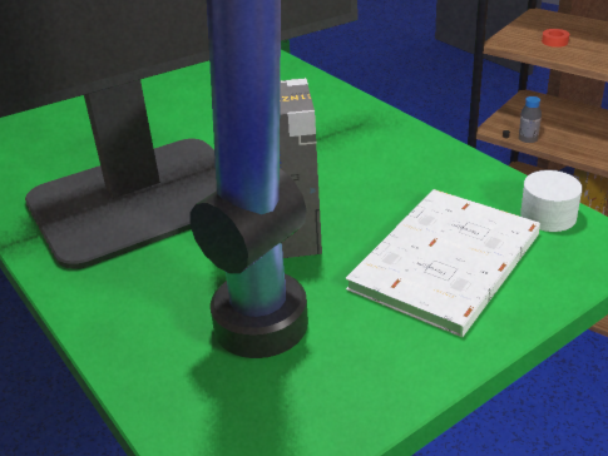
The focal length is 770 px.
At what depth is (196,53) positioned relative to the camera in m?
0.80

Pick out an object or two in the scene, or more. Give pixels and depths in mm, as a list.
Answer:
- monitor [95,35]: 735 mm
- book [444,261]: 721 mm
- cylinder [550,199]: 751 mm

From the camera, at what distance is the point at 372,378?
2.055 ft

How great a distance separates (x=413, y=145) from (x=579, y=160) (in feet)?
2.79

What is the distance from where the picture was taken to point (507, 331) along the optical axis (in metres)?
0.66

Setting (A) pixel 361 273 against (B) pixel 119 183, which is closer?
(A) pixel 361 273

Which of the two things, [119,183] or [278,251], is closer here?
[278,251]

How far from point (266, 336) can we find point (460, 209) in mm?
268

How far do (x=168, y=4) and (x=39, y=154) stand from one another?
30.5cm

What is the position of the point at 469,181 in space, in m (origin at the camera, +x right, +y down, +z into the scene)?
(0.185, -0.053, 0.854)

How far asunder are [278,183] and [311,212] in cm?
15.0

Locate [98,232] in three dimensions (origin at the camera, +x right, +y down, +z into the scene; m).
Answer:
(-0.212, 0.004, 0.796)

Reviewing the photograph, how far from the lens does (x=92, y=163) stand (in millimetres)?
930

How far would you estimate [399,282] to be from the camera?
2.296 feet

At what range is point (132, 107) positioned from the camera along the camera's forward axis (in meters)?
0.80

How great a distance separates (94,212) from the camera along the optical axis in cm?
82.6

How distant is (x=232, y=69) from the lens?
50.2 centimetres
